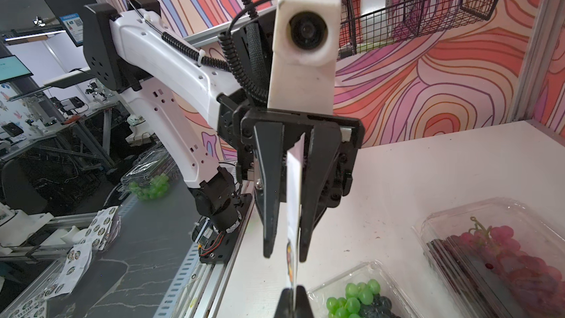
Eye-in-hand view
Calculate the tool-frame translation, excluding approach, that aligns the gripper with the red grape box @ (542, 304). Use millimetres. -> right 279 millimetres; down 153 millimetres
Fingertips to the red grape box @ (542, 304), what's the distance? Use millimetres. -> 335 millimetres
